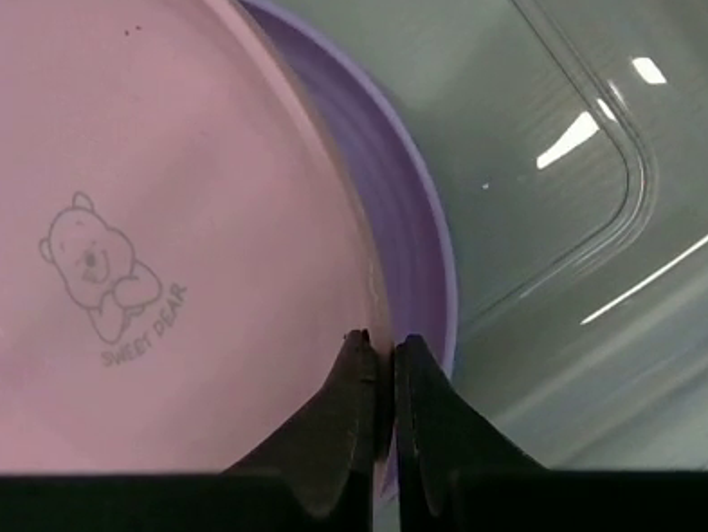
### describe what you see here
a dark two-fingered gripper is at the rim of a round pink plate printed with a small bear, with a purple round dish under it and a clear plastic container to the right.

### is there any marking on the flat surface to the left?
yes, it has a grey line drawing of a bear with some lettering beside it.

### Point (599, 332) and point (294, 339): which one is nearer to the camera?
point (294, 339)

